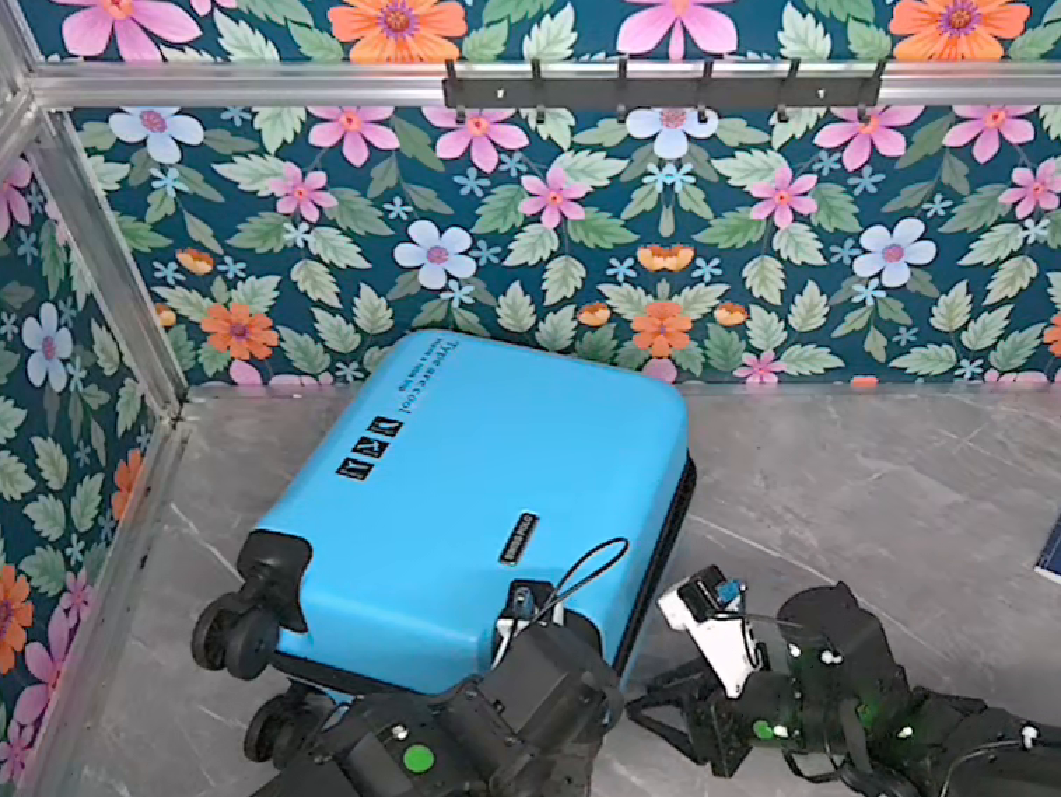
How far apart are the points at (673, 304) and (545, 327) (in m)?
0.151
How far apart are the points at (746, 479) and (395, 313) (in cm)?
44.2
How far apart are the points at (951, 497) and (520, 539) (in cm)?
54.8
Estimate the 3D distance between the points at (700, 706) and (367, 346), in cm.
66.0
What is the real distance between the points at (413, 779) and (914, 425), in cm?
85.1
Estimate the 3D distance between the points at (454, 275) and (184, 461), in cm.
38.3
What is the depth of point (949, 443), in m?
1.174
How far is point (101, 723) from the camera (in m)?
0.960
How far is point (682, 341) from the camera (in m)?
1.203
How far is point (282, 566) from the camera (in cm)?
80.3
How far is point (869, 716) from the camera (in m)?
0.687
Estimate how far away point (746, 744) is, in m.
0.769
